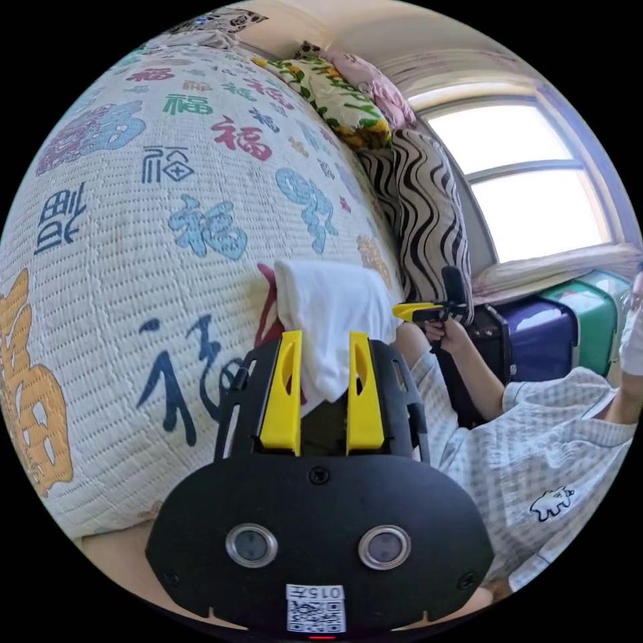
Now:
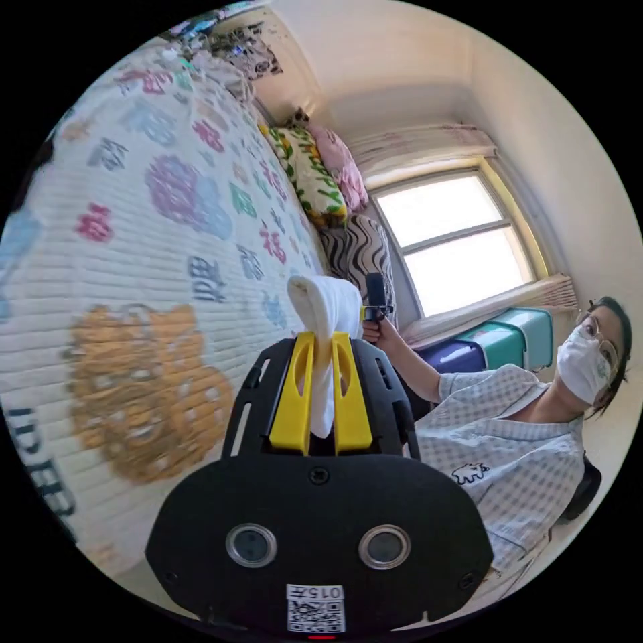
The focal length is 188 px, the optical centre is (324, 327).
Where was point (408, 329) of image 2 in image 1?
[482, 276]
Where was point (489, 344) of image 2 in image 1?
[583, 311]
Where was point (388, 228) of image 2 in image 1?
[447, 150]
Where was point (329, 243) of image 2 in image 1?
[372, 165]
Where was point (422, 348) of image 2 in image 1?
[501, 303]
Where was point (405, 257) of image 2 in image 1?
[472, 186]
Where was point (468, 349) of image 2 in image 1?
[558, 313]
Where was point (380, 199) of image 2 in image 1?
[430, 120]
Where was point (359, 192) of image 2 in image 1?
[401, 108]
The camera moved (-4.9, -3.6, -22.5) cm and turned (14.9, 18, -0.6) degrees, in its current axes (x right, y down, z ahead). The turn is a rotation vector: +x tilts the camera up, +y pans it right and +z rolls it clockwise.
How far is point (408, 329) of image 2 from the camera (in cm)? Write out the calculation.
Match in image 1: (482, 276)
Lens distortion: too large to triangulate
Estimated depth ≈ 123.5 cm
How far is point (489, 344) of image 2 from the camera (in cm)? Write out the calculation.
Match in image 1: (583, 311)
Lens distortion: too large to triangulate
Estimated depth ≈ 72.6 cm
